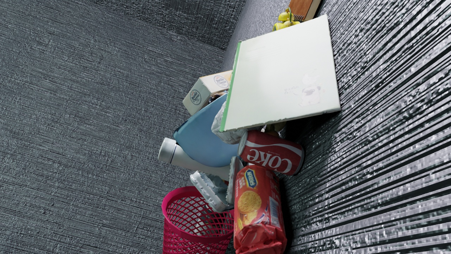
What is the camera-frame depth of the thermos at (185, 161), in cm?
89.7
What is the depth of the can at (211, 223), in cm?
93.7
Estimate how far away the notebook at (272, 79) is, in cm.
54.8
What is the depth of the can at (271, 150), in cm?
51.6
